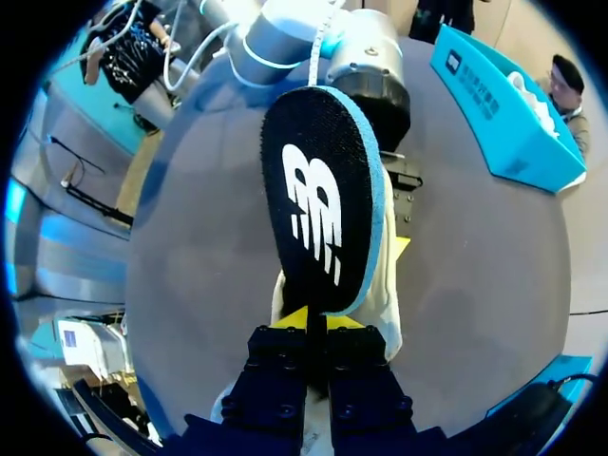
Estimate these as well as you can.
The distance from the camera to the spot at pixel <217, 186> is 0.256 meters.
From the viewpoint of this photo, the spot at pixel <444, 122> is 0.261 meters away.
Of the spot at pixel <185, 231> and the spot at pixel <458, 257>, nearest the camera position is the spot at pixel <458, 257>.
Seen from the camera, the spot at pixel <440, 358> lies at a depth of 0.176 meters.
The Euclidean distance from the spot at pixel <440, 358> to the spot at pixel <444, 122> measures 0.370 meters.
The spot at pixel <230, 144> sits 0.275 meters from the camera.
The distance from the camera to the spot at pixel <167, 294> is 0.221 meters.
